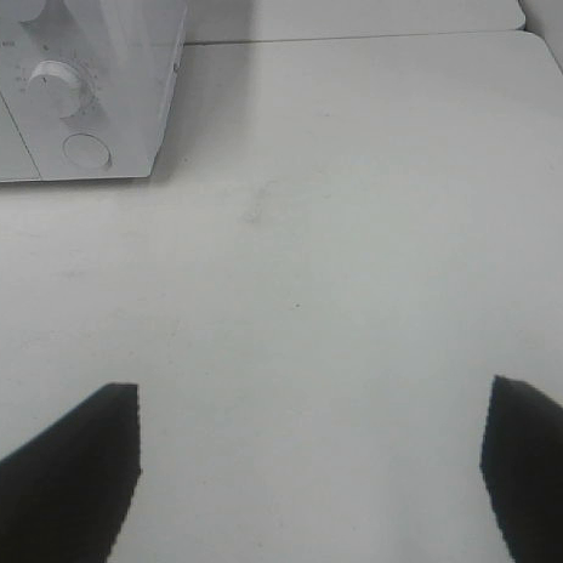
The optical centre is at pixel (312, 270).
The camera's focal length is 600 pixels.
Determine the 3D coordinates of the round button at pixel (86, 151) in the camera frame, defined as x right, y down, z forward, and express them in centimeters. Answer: -18.3, -9.5, 49.6
